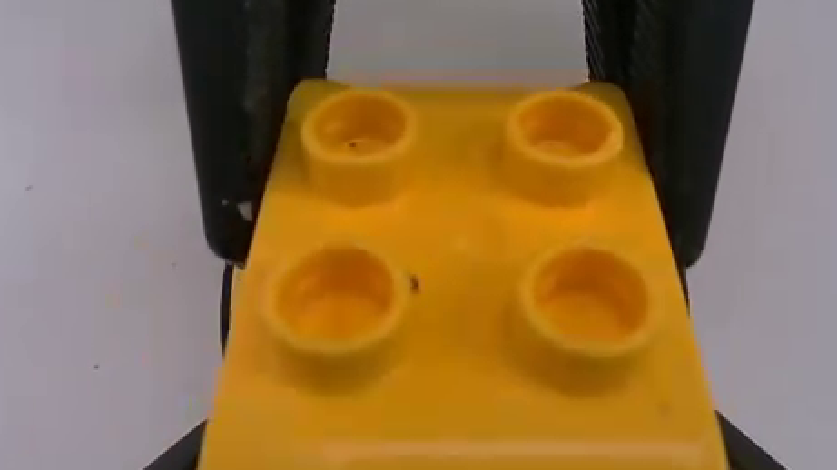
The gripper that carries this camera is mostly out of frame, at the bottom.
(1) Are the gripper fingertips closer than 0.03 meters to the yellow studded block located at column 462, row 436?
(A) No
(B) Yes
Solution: (A) No
